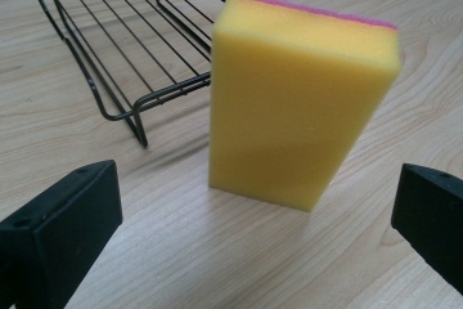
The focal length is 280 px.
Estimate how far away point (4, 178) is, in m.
0.179
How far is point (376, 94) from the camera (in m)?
0.105
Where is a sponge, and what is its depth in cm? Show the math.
Location: (296, 108)
Endpoints: (211, 89), (368, 120)
Apparent span = √((368 − 211)² + (120 − 89)²) = 160 px
True span ≈ 6.7 cm
Depth = focal length × true span ÷ apparent span = 280 × 6.7 ÷ 160 = 11.7 cm
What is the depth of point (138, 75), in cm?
24.8
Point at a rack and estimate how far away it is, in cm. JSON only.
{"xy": [129, 71], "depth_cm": 25.2}
